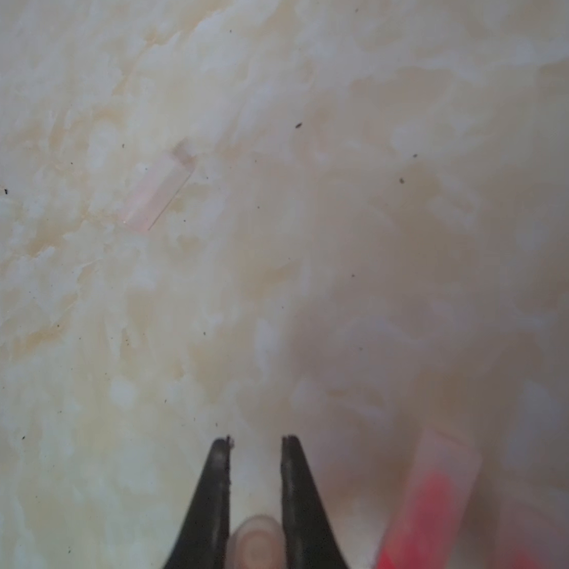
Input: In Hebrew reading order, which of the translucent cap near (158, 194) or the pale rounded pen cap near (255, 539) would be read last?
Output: the translucent cap
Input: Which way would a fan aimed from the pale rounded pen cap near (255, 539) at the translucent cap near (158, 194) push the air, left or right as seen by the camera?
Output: left
